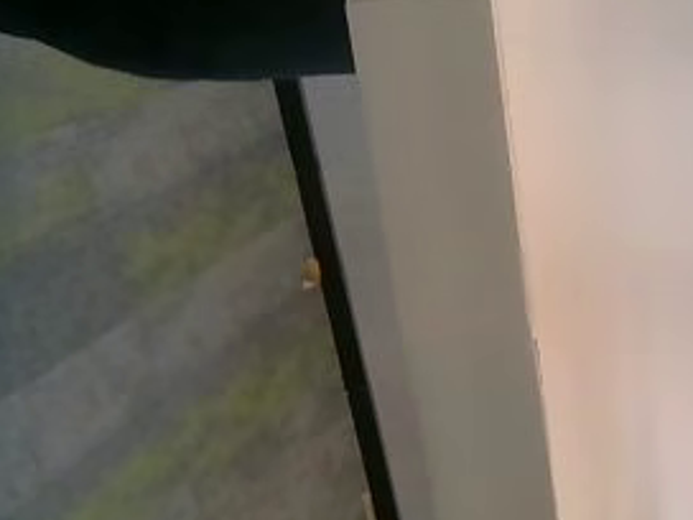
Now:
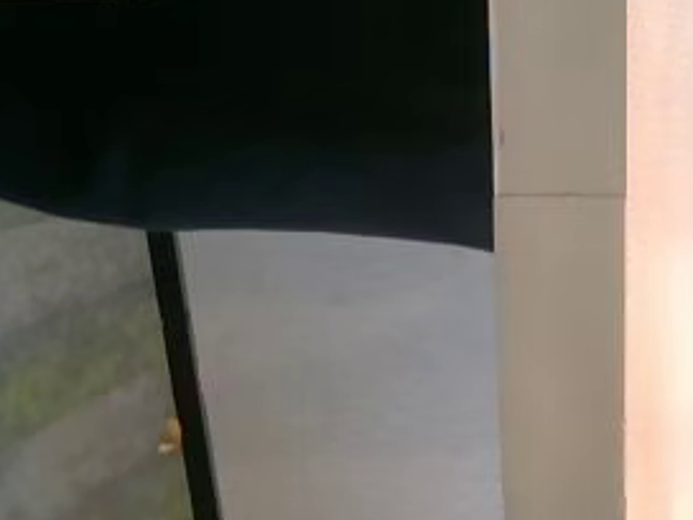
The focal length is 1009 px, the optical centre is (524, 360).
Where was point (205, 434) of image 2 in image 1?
[341, 271]
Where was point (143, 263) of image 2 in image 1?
[276, 118]
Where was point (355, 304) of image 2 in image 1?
hidden
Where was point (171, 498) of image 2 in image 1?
[317, 330]
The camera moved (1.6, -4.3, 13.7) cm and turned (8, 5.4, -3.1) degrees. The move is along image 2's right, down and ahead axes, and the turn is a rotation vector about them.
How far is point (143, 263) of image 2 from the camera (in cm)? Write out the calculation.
Same point in image 1: (276, 118)
Lens distortion: small
With the camera's turn undone = (276, 118) rotated by (-8, -5.4, 3.1) degrees = (190, 243)
Parallax in x = 190 - 143 = 47 px
Pixels from centre = 190 - 524 = -334 px
Depth = (focal length * move right - pixels from centre * move ahead) / parallax = (1009 * 1.6 - (-334) * 13.7) / 47 = (1614.4 - (-4575.8)) / 47 = 6190.2 / 47 = 131.7 cm
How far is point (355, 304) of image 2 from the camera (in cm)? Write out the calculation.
Same point in image 1: hidden, so can't triangulate
Depth ≈ 127.6 cm
